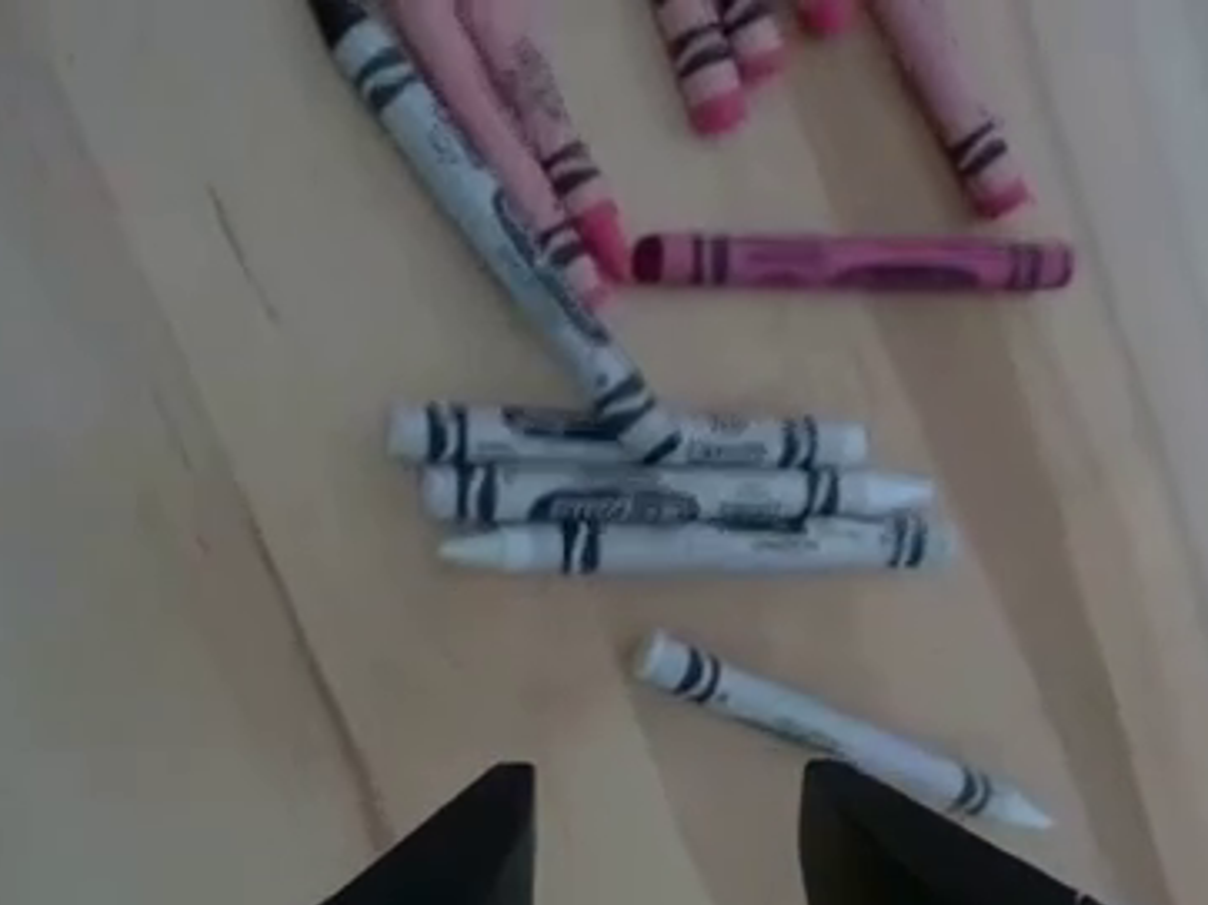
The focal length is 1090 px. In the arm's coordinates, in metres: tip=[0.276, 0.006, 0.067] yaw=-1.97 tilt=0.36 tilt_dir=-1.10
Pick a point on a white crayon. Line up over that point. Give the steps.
White crayon: at (679, 669)
Spot straight below the gripper: (530, 675)
Gap right in the picture ≈ 0.025 m
Gap up in the picture ≈ 0.001 m
Picture right, in the arm's axes = (cos(yaw), sin(yaw)) = (cos(-1.97), sin(-1.97)) = (-0.389, -0.921)
Picture up, in the arm's axes = (-sin(yaw), cos(yaw)) = (0.921, -0.389)
Move = gap right * picture right + gap up * picture up = 0.025 * (-0.389, -0.921) + 0.001 * (0.921, -0.389) = (-0.009, -0.023) m
Target = tip + move = (0.276, 0.006) + (-0.009, -0.023) = (0.267, -0.017) m
Length of the move = sqrt((-0.009)^2 + (-0.023)^2) = 0.025 m
Lined up before the move (within 0.02 m)? 0.025 >= 0.02, so no
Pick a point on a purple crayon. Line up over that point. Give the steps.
Purple crayon: at (685, 262)
Spot straight below the gripper: (530, 675)
Gap right in the picture ≈ 0.025 m
Gap up in the picture ≈ 0.069 m
Picture right, in the arm's axes = (cos(yaw), sin(yaw)) = (cos(-1.97), sin(-1.97)) = (-0.389, -0.921)
Picture up, in the arm's axes = (-sin(yaw), cos(yaw)) = (0.921, -0.389)
Move = gap right * picture right + gap up * picture up = 0.025 * (-0.389, -0.921) + 0.069 * (0.921, -0.389) = (0.054, -0.050) m
Target = tip + move = (0.276, 0.006) + (0.054, -0.050) = (0.330, -0.044) m
Length of the move = sqrt(0.054^2 + (-0.050)^2) = 0.074 m
Lined up before the move (within 0.02 m)? 0.074 >= 0.02, so no
